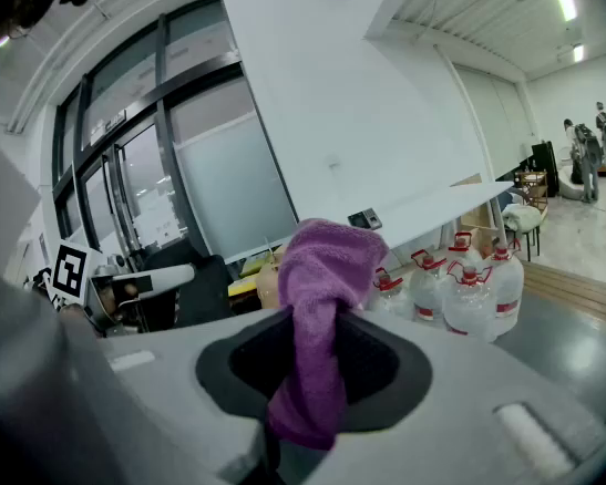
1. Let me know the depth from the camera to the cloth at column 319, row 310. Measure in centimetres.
Roughly 9.5 cm.
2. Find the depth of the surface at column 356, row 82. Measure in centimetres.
Roughly 100.5 cm.
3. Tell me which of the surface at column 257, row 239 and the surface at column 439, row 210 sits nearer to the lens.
The surface at column 439, row 210.
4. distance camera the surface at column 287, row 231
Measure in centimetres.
Roughly 155.0 cm.
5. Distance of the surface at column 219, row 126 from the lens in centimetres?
Roughly 130.9 cm.
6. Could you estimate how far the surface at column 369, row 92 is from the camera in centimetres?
Roughly 102.9 cm.
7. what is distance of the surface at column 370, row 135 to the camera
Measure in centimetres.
Roughly 110.7 cm.
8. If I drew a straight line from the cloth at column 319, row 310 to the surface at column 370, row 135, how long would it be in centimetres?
Roughly 144.2 cm.
